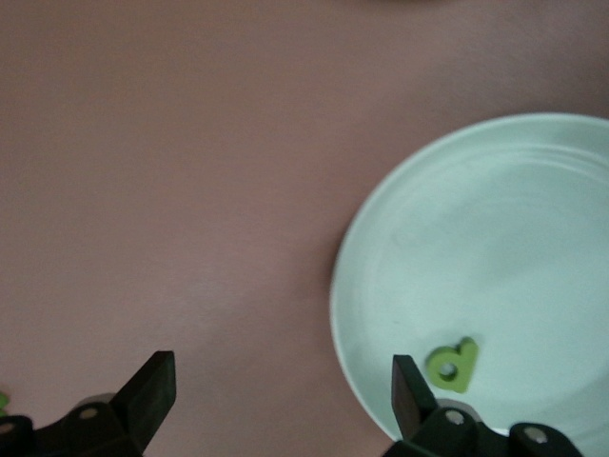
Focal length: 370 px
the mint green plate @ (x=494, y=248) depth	0.200 meters
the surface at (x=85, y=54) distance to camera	0.241 meters
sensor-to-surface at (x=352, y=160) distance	0.215 meters
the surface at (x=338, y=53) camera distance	0.209 meters
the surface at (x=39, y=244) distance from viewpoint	0.268 meters
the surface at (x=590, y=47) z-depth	0.184 meters
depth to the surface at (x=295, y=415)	0.245 meters
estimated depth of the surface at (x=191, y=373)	0.256 meters
